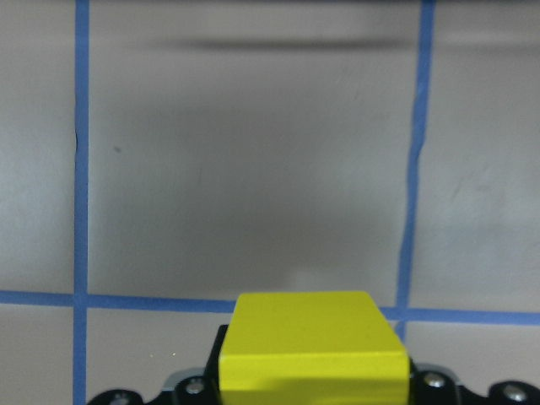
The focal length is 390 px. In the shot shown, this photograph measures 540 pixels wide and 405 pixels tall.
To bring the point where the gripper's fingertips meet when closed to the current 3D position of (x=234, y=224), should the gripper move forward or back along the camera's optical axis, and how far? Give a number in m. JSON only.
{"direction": "forward", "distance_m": 0.128}

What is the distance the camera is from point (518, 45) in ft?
0.92

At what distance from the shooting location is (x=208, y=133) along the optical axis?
0.28m

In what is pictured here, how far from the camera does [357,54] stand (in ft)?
0.92

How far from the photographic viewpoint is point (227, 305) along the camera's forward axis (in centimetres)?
29.2

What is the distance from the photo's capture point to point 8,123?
0.929 feet

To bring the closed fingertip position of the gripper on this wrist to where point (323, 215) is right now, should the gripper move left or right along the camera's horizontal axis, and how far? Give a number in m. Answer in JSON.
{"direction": "right", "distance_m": 0.025}

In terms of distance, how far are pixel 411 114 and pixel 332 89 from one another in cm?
6.0

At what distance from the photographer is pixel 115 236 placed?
0.946ft

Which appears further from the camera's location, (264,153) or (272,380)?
(264,153)

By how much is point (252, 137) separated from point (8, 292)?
0.707ft

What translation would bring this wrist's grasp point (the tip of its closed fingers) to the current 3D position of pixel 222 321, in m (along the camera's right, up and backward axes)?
(-0.050, -0.030, -0.133)

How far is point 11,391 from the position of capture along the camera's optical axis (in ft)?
0.97

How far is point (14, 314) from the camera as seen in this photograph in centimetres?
29.2

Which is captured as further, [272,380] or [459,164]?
[459,164]

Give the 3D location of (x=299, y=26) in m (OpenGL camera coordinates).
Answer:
(0.020, 0.126, -0.279)

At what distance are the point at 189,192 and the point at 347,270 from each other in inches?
5.12

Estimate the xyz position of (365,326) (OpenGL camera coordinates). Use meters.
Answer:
(0.030, -0.039, -0.125)

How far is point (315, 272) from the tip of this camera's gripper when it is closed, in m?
0.13

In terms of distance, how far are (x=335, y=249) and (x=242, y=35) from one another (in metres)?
0.17

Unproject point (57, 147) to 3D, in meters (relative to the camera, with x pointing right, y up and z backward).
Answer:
(-0.156, 0.041, -0.284)

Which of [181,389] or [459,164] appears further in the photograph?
[459,164]

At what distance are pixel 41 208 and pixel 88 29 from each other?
13.4cm

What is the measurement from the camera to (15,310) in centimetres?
29.2

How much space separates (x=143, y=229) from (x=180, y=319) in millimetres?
72
